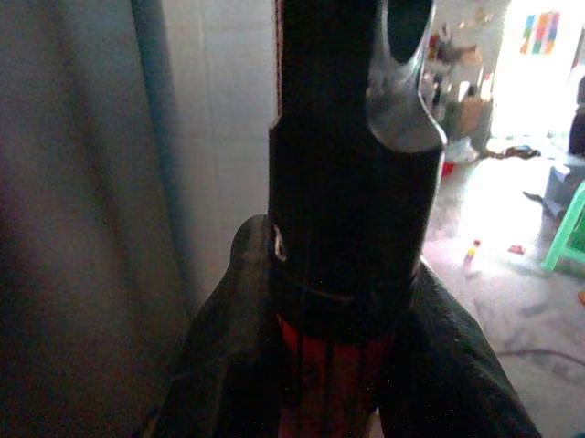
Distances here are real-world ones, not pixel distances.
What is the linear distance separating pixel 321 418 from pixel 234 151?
81.3 centimetres

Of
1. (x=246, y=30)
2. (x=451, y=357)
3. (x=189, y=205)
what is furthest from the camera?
(x=189, y=205)

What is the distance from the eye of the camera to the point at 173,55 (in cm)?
81.1

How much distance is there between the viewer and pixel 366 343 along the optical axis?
2.37 inches

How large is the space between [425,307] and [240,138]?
2.624 feet

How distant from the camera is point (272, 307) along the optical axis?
6.4cm

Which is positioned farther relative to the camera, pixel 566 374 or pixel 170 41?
pixel 566 374

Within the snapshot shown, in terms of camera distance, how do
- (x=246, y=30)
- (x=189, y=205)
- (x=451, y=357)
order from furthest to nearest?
(x=189, y=205) → (x=246, y=30) → (x=451, y=357)

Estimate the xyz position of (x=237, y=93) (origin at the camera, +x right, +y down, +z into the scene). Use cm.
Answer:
(-12.5, -26.3, 78.7)

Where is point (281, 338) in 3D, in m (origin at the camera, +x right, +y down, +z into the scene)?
(-0.003, 0.021, 0.064)

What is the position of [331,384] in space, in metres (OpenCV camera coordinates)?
(0.006, 0.029, 0.064)

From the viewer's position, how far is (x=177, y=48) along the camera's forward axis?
0.801m

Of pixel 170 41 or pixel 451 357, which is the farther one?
pixel 170 41

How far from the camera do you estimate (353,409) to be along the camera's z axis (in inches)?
2.67

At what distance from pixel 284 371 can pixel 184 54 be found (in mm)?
860

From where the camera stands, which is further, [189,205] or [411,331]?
[189,205]

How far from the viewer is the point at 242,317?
2.41 inches

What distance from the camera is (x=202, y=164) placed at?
2.934ft

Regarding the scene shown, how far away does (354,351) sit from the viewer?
0.061 metres

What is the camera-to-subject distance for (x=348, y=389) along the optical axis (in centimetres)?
6.5

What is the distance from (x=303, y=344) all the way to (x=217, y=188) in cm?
86.9

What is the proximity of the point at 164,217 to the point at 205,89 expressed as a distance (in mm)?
311
